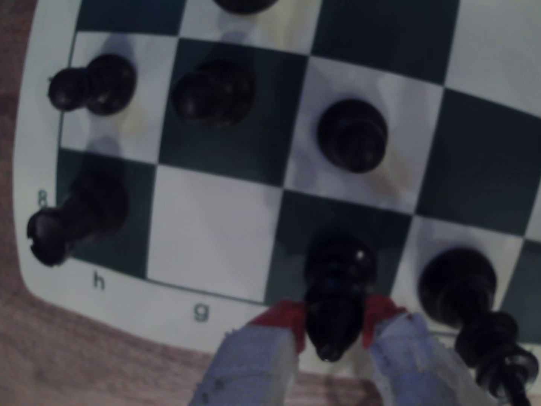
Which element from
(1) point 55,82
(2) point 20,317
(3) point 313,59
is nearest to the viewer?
(1) point 55,82

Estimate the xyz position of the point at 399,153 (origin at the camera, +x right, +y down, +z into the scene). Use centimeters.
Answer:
(3.4, -1.3, 11.8)

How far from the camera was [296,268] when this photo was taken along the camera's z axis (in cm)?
13.0

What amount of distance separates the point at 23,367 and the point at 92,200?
10.6cm

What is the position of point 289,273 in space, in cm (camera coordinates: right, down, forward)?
(0.5, 2.0, 13.1)

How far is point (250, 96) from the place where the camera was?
114 millimetres

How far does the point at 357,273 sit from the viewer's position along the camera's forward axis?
11.8 cm

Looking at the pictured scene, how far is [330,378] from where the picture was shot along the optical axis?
141mm

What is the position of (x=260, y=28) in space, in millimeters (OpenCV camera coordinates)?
(-3, -45, 113)

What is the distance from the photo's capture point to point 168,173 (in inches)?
4.98

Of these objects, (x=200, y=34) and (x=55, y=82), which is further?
(x=200, y=34)

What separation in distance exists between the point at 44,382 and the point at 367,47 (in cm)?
17.8

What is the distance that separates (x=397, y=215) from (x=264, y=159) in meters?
0.039

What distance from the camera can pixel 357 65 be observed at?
0.113m

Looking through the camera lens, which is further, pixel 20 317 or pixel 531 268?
pixel 20 317

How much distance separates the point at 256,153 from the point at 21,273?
0.331 feet

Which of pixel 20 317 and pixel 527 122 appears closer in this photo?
pixel 527 122

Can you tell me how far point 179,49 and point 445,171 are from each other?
7.9 centimetres

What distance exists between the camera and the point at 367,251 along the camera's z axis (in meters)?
0.122

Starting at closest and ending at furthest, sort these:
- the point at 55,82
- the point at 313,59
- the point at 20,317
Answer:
the point at 55,82 < the point at 313,59 < the point at 20,317

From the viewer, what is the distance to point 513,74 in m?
0.108

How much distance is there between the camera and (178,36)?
4.54 inches

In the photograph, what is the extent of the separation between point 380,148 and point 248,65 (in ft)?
0.134
